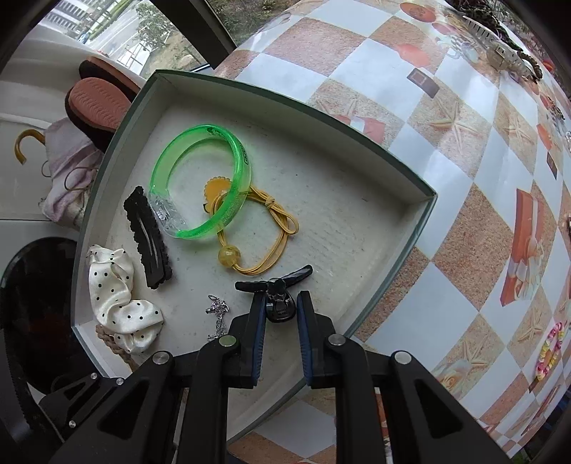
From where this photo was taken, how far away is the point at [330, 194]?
Looks like 120 mm.
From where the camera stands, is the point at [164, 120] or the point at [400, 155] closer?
The point at [400, 155].
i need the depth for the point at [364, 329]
Roughly 123 mm.
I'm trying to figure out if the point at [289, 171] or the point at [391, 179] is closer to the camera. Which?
the point at [391, 179]
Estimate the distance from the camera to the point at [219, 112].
About 134 mm from the camera.
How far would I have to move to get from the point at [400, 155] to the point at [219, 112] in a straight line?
I'd say 127 mm.
